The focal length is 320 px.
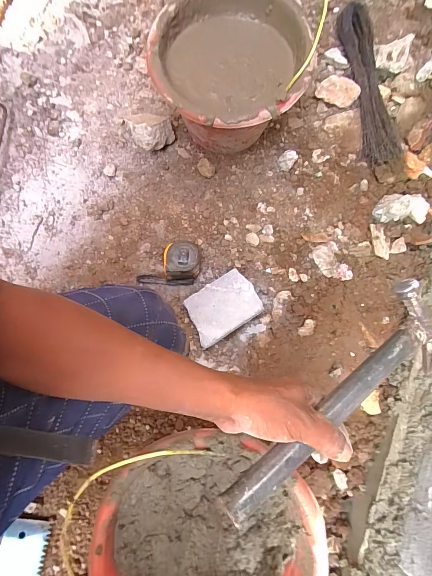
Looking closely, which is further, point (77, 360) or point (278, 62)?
point (278, 62)

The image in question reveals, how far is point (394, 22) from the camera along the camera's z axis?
34.53 inches

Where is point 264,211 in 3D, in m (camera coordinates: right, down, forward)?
(0.109, -0.175, 0.737)

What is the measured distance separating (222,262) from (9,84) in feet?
2.311

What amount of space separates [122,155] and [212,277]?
36.1 cm

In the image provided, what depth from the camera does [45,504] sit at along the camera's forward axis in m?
0.574

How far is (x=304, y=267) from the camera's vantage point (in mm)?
708

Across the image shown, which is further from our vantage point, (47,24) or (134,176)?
(47,24)

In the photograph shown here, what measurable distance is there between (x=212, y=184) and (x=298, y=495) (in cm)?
61.5

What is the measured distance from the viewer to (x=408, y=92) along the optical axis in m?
0.816

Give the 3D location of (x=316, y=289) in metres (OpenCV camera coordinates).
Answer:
(0.217, 0.002, 0.699)

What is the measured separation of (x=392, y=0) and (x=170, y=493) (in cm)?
128.2

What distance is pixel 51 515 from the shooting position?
576 millimetres

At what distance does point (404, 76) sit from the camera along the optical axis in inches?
32.15

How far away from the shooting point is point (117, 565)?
1.411 ft

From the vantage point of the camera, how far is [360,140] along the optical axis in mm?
789

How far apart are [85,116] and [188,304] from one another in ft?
1.797

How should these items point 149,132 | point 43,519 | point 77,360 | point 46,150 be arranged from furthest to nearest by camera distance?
1. point 46,150
2. point 149,132
3. point 43,519
4. point 77,360

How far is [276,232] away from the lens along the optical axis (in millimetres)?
729

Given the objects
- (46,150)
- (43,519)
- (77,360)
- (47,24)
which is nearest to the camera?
(77,360)

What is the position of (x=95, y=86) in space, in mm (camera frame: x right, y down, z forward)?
(-310, -517, 821)

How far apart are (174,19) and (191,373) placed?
662mm

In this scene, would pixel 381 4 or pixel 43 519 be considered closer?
pixel 43 519
